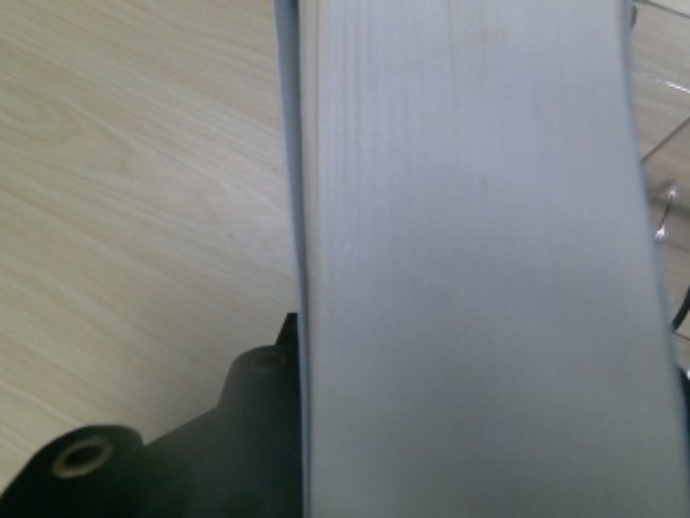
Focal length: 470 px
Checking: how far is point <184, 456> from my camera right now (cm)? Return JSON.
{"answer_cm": 6.8}

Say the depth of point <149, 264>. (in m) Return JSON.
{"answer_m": 0.330}

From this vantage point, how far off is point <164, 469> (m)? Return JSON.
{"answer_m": 0.066}

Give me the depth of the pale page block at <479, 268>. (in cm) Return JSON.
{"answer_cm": 6.7}

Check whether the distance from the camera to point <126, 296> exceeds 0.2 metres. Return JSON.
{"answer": true}

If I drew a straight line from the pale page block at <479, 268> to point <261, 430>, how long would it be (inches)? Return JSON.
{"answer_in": 1.5}

